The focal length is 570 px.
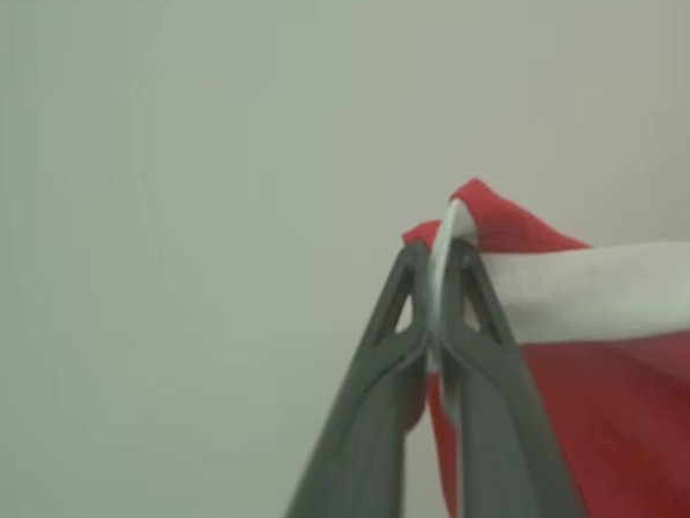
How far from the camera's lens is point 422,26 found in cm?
35.4

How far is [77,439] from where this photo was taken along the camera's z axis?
37.8 centimetres

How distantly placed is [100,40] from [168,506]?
0.986ft

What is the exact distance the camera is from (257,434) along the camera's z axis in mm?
390

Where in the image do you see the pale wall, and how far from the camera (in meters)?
[30, 90], 0.363 meters

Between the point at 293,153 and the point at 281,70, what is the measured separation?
0.170ft

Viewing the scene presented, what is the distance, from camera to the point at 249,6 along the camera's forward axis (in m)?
0.355

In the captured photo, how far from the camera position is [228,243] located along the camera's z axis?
375mm

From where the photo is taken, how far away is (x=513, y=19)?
0.351 meters

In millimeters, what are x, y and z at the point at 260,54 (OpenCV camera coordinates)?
(-52, -128, 357)

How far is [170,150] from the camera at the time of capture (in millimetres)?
366

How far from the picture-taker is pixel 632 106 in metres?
0.362

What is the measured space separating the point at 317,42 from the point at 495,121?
0.409 ft

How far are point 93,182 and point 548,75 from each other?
11.74 inches

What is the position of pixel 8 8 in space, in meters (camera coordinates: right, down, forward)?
(-0.202, -0.152, 0.359)
